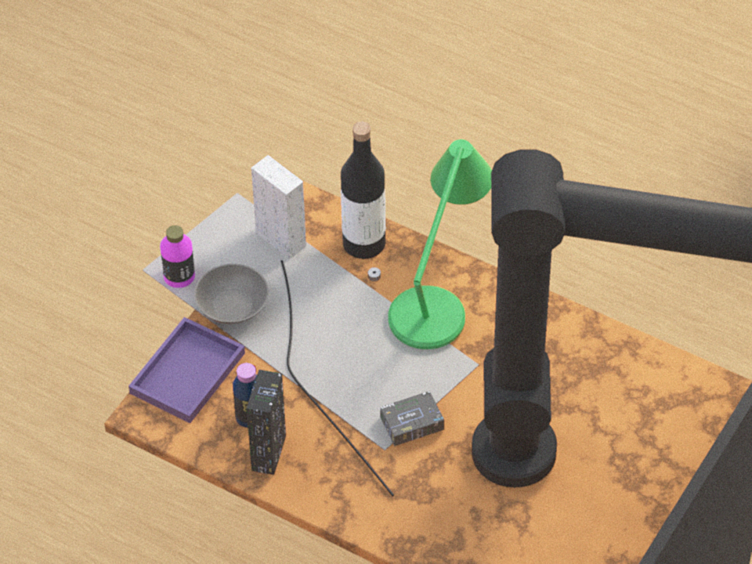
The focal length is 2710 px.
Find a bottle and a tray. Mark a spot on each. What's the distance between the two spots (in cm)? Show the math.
Bottle: pixel (177, 258), depth ~ 463.6 cm
Tray: pixel (186, 370), depth ~ 459.0 cm
Difference in the image plane ~ 19.1 cm
Depth difference = 463.6 - 459.0 = 4.6 cm
Distance = sqrt(difference in the image plane**2 + depth difference**2) = sqrt(19.1**2 + 4.6**2) = 19.6 cm
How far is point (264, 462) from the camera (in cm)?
443.4
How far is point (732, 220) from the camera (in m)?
3.974
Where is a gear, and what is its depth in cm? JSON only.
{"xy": [374, 274], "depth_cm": 470.3}
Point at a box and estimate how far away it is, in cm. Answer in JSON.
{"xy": [266, 421], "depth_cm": 434.1}
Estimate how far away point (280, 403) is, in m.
4.402
